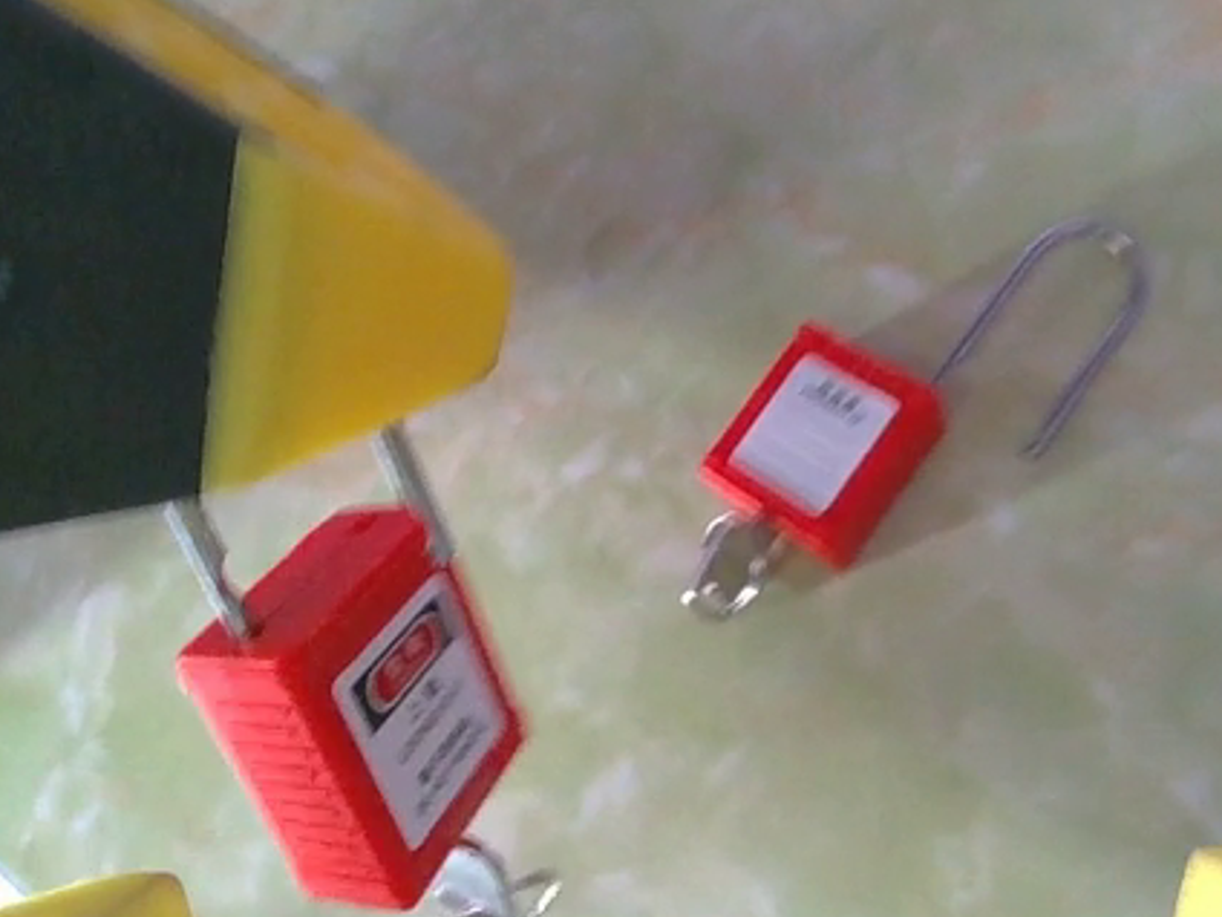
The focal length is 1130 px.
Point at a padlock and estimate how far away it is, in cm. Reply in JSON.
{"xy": [350, 690], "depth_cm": 14.6}
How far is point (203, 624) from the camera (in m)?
0.331
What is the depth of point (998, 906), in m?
0.231
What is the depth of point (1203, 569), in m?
0.237
